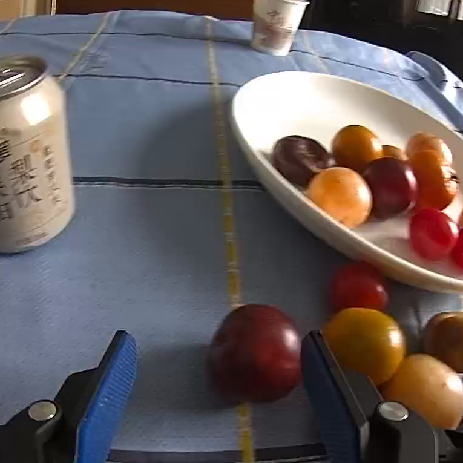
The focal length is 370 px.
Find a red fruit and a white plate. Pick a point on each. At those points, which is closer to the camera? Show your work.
Red fruit: pixel (255, 350), depth ~ 13.2 cm
White plate: pixel (275, 106), depth ~ 28.8 cm
Comparison: 13.2 < 28.8
Closer: red fruit
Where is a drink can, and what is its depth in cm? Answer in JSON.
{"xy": [3, 134], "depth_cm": 12.9}
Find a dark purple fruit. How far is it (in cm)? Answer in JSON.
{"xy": [299, 158], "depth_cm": 22.6}
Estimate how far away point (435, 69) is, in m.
0.554
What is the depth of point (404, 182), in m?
0.211
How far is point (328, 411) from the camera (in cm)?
8.8
